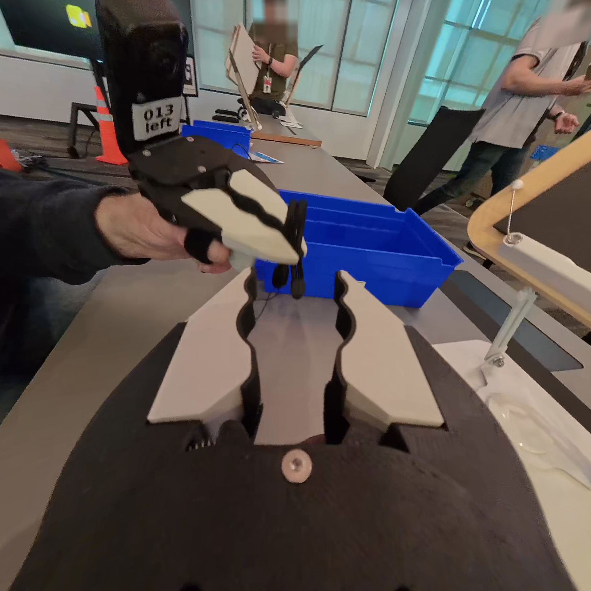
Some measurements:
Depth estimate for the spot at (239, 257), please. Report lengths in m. 0.200m
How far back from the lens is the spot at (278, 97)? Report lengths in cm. 256.4cm
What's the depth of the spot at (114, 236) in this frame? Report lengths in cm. 24.5cm
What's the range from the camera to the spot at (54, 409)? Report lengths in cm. 22.5cm
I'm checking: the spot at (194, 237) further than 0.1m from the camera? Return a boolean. true
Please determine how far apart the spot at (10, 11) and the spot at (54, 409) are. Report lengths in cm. 412.9cm
